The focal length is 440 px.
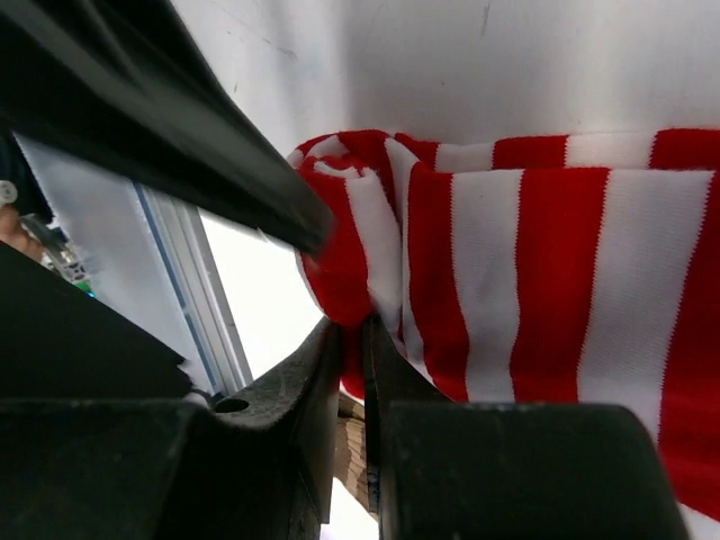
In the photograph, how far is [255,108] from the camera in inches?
6.68

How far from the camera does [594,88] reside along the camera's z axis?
0.084m

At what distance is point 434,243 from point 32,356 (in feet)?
0.283

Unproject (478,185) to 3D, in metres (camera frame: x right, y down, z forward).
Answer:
(0.025, -0.019, 0.099)

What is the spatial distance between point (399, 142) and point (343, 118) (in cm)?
2.7

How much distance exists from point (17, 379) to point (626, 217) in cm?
10.9

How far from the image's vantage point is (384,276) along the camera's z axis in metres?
0.127

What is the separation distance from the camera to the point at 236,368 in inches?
12.90

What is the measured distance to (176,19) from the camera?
0.232ft

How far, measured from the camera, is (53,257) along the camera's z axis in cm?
70.8

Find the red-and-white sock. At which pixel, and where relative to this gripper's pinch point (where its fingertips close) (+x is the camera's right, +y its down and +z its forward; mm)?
[506, 259], offset (37, -20, -48)

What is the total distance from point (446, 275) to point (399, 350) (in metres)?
0.033

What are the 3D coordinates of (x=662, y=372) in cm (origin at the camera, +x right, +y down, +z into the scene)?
(5.8, 2.1, 8.7)

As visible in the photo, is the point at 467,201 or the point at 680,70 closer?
the point at 680,70

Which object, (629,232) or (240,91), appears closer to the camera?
(629,232)

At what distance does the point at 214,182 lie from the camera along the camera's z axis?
2.19 inches

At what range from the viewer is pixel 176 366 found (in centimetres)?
9.4
